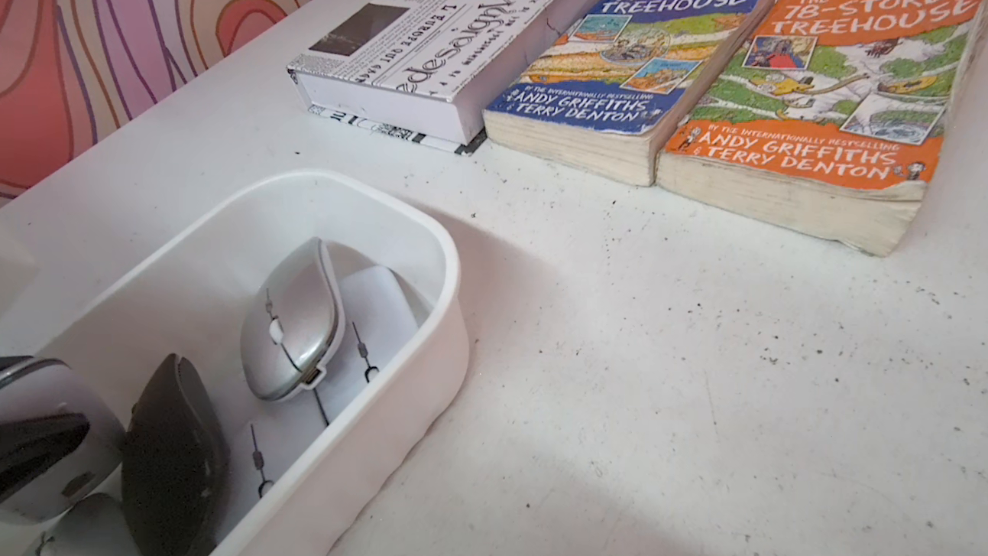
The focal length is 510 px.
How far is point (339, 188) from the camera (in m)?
0.28
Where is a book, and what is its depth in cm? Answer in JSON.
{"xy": [808, 144], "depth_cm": 27.6}
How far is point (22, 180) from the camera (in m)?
0.51
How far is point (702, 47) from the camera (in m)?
0.34
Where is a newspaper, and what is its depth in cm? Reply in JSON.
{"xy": [416, 43], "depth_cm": 40.7}
